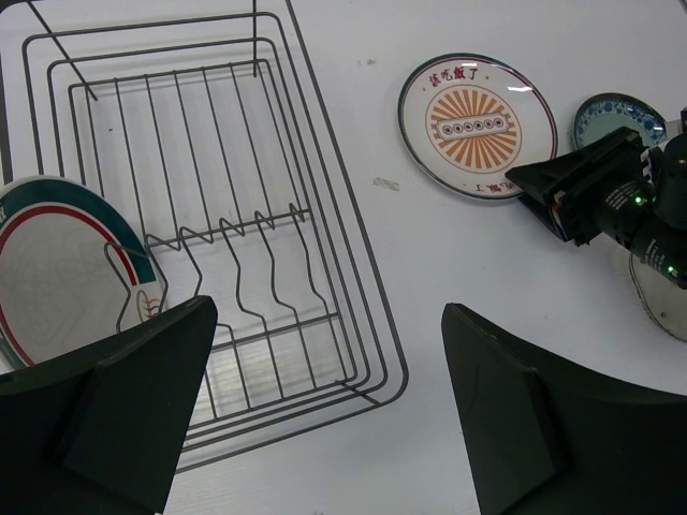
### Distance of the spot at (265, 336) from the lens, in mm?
Approximately 408 millimetres.

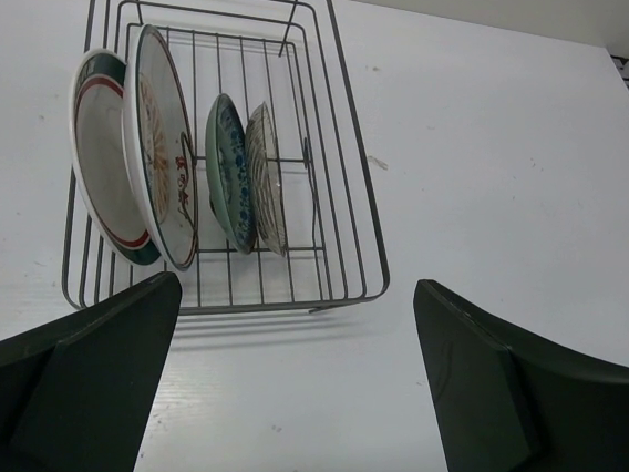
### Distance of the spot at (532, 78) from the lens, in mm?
Approximately 731 millimetres.

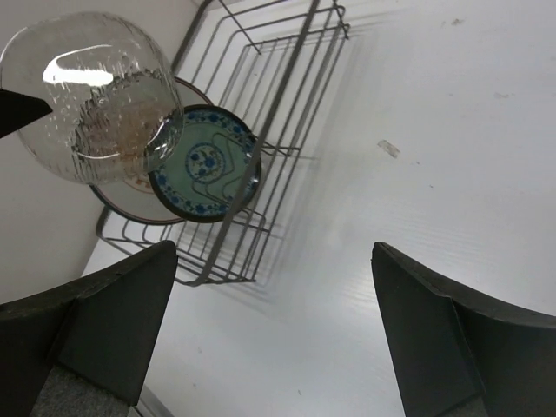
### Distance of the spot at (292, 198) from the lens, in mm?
Approximately 432 millimetres.

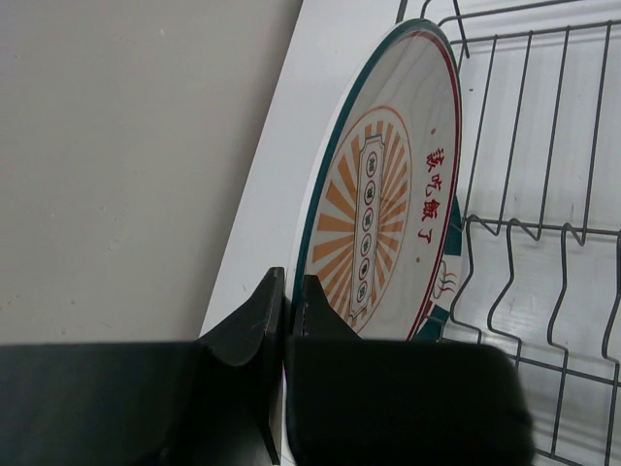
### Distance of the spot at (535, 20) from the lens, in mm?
Approximately 381 millimetres.

